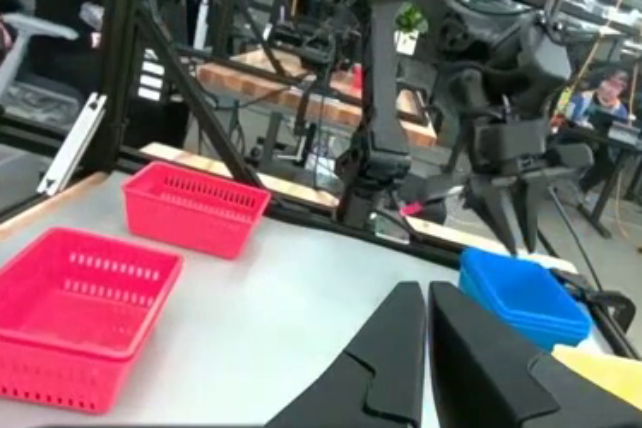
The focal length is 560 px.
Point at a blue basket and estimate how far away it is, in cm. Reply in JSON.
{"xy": [511, 283], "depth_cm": 71.3}
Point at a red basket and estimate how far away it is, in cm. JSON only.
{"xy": [57, 315], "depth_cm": 45.0}
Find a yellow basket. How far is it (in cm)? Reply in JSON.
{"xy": [629, 377], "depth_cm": 54.9}
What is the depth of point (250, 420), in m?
0.417
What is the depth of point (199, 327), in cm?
50.3
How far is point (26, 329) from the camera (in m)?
0.424
